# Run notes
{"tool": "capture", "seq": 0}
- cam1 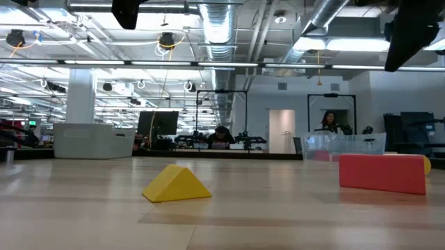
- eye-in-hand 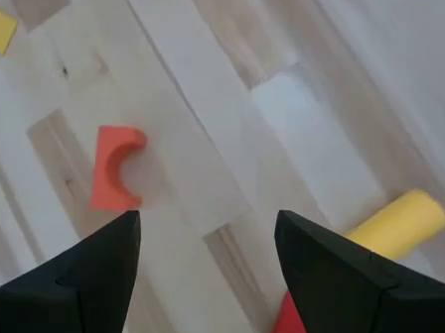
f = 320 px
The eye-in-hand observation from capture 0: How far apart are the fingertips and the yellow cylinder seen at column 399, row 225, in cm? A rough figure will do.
Around 16 cm.
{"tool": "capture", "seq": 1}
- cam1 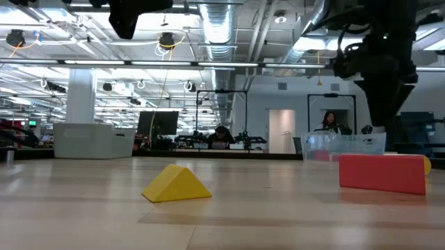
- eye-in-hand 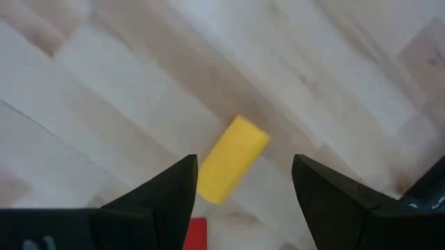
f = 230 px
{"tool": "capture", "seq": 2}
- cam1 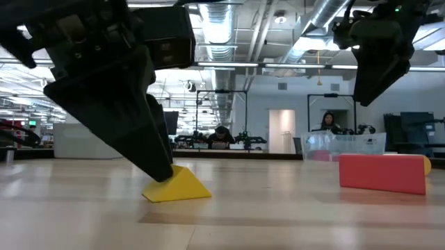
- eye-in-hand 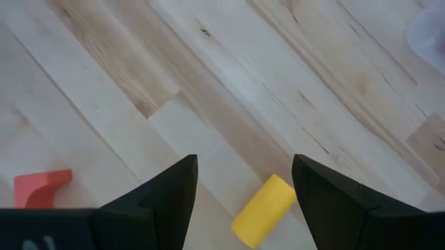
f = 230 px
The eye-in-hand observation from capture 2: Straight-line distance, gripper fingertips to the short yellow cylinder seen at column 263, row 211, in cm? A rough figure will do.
Around 10 cm.
